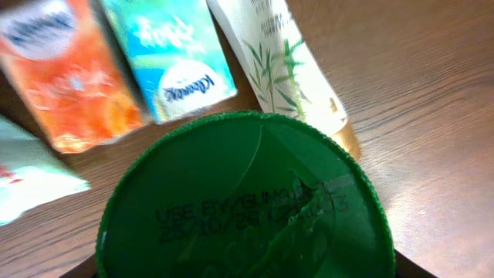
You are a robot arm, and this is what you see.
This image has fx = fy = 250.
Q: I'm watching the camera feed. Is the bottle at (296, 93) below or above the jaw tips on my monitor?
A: Above.
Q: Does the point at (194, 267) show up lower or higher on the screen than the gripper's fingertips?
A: Lower.
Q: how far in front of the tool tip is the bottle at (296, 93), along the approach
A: 67 millimeters.
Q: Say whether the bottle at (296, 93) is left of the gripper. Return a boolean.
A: False
